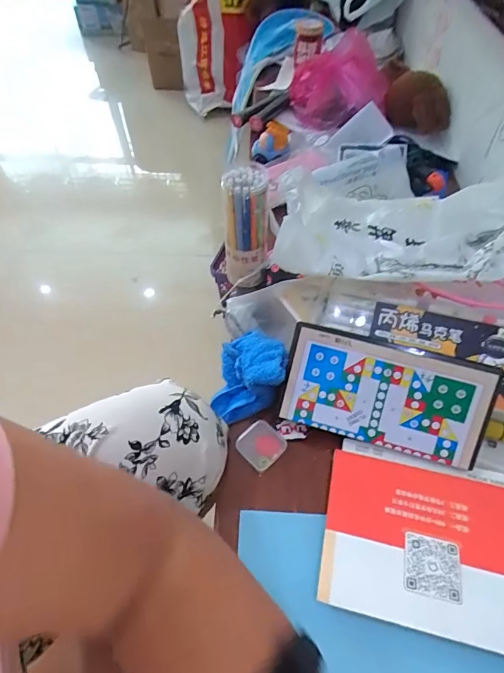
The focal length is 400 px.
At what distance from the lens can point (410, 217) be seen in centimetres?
52.9

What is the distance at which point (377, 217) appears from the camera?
54.0cm

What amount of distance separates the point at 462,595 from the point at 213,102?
65.01 inches

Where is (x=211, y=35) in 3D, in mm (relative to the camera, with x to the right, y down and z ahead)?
(-140, -1034, 1372)

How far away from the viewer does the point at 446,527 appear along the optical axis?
0.388 meters

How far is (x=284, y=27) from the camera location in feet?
3.573

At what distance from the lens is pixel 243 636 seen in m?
0.196

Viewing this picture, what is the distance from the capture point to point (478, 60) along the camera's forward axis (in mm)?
696

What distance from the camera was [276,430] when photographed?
1.521ft

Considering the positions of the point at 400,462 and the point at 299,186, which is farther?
the point at 299,186

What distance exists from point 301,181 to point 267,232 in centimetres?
8.3

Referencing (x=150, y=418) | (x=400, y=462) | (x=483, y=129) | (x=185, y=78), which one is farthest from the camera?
(x=185, y=78)

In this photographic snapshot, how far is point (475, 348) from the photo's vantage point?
17.59 inches

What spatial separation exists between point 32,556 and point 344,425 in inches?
12.85

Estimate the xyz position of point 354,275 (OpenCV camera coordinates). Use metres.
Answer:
(0.111, -0.066, 0.434)

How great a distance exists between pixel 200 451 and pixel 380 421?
0.193 meters

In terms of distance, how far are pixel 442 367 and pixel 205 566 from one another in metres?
0.312

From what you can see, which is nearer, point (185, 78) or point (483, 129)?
point (483, 129)

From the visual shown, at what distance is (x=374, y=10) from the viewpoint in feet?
3.314

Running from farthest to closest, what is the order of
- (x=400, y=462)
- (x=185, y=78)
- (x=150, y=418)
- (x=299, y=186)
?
(x=185, y=78) > (x=299, y=186) > (x=400, y=462) > (x=150, y=418)

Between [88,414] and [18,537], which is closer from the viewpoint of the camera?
[18,537]

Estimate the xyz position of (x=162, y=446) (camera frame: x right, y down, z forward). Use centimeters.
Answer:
(-8.4, 10.4, 37.6)

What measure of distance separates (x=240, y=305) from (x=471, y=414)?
0.304m
